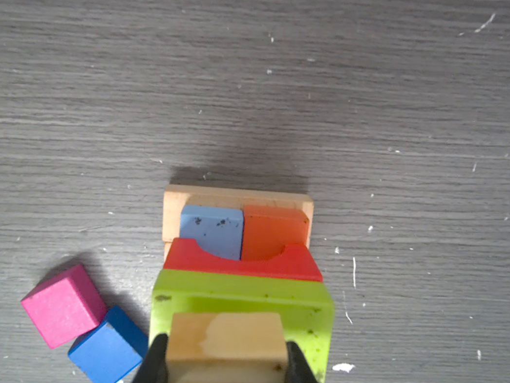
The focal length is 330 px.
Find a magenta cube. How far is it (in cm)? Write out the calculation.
Pixel: (66, 307)
Edge pixels: (49, 279), (80, 334)
Size in pixels = √((80 - 49)² + (334 - 279)²) = 63 px
Actual size ≈ 3.2 cm
Distance = focal length × actual size / size in pixels = 330 × 3.2 / 63 = 16.8 cm
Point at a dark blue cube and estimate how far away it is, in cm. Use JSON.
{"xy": [108, 350], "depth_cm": 17.4}
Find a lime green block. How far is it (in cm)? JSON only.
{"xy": [183, 291], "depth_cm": 10.4}
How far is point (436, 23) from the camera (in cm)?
16.0
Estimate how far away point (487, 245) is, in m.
0.18
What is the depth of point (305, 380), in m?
0.07
